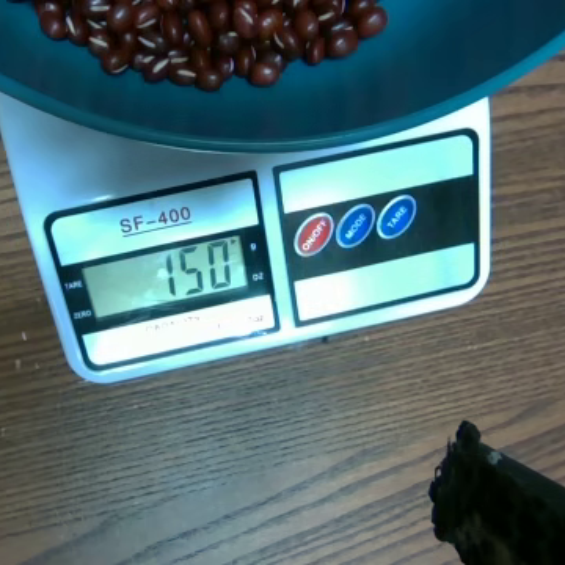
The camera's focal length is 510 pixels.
(1) How deep is the scale located at column 174, row 339 relative to the fingertips, in the gripper's pointing direction?
Solution: Roughly 8.0 cm
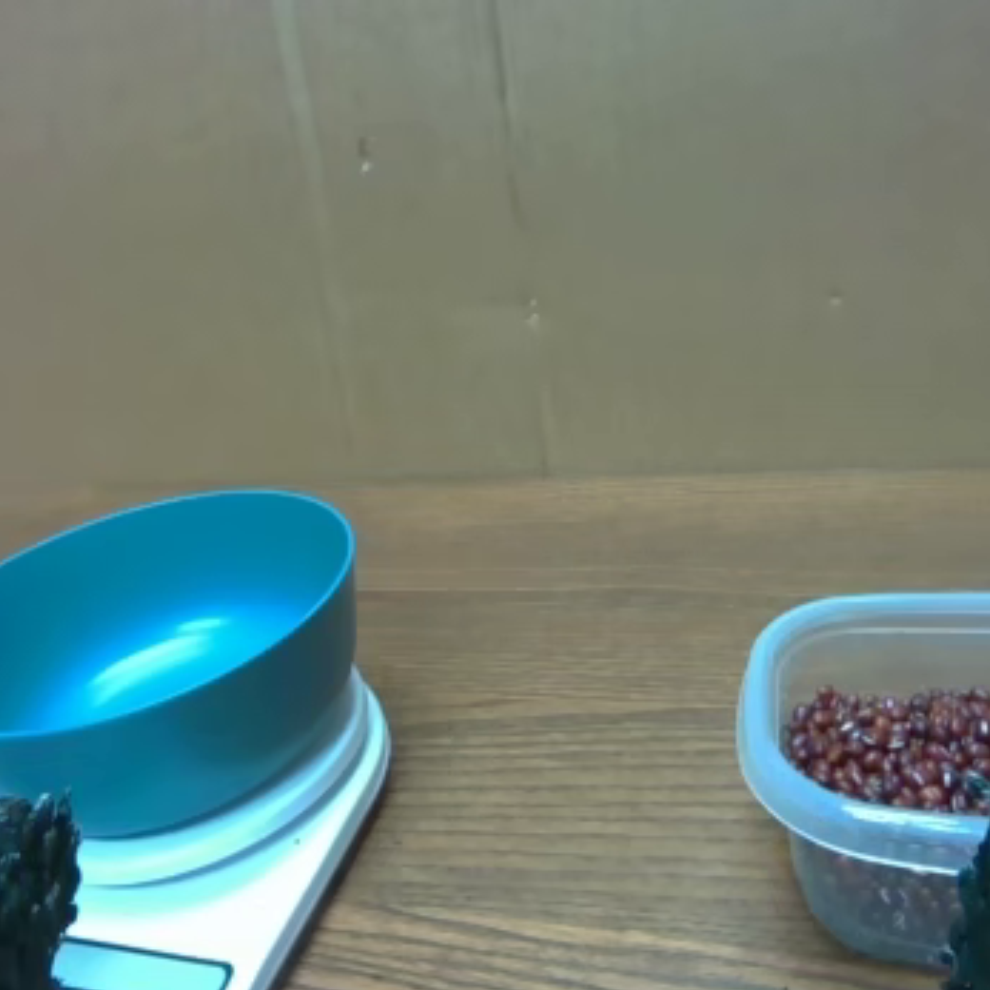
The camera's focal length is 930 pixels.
(2) How deep is the bright blue bowl located at column 135, row 654 relative to the fingertips, in the gripper's pointing direction?
Solution: Roughly 27.5 cm
